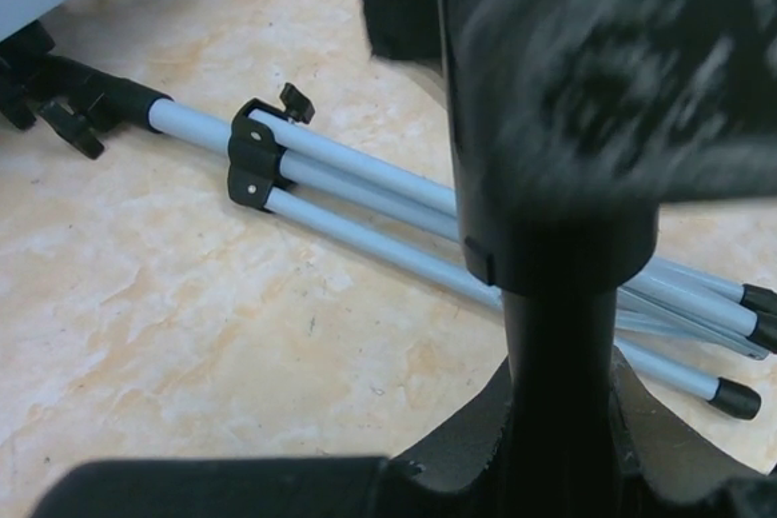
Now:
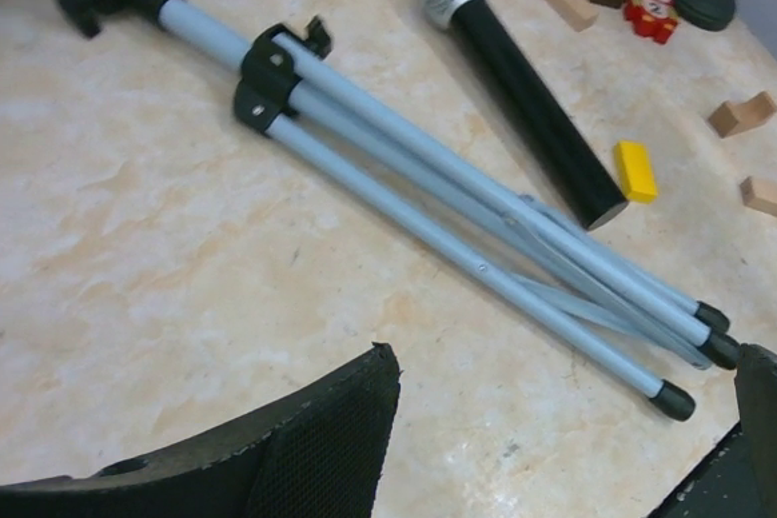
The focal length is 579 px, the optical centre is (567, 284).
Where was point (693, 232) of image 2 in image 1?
[730, 209]
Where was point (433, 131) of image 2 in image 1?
[433, 167]
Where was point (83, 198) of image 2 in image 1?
[106, 311]
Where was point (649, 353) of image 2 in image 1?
[699, 350]
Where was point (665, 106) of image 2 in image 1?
hidden
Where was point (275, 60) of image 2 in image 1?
[256, 136]
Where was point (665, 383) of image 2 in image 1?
[722, 382]
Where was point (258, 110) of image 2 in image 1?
[252, 188]
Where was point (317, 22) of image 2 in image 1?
[289, 88]
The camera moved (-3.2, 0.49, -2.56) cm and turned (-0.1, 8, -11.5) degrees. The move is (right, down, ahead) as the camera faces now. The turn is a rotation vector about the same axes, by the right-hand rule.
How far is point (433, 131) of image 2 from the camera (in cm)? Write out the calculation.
In image 1: (433, 167)
Lens distortion: small
Without the rotation = (433, 167) rotated by (0.1, -8, 11.5) degrees = (373, 128)
Parallax in x = 373 - 433 = -60 px
Pixels from centre = 373 - 567 = -194 px
Depth = (focal length * move right - pixels from centre * move ahead) / parallax = (579 * (-3.2) - (-194) * (-2.56)) / (-60) = (-1852.8 - 496.64) / (-60) = -2349.44 / (-60) = 39.2 cm
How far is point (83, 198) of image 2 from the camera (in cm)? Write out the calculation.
In image 1: (106, 311)
Lens distortion: too large to triangulate
Depth by eye ~ 27.9 cm
